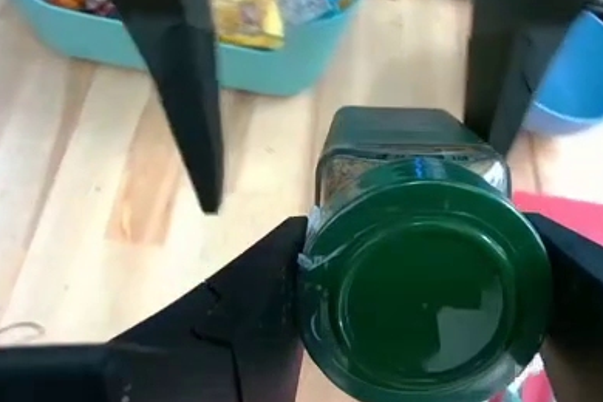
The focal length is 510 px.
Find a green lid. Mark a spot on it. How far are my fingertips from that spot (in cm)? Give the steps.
Where the fingertips would meet: at (425, 243), depth ≈ 10.9 cm
Green lid: at (425, 275), depth ≈ 8.4 cm
Forward = object depth − fingertip depth = 8.4 − 10.9 = -2.5 cm
Right of the fingertips ≈ -0.2 cm
Down from the fingertips ≈ 0.1 cm
Straight-line distance = √(forward² + right² + down²) = √((-2.5)² + (-0.2)² + 0.1²) = 2.5 cm
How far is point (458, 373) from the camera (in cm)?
8.7
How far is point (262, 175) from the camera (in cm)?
41.1
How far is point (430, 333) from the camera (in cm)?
8.6
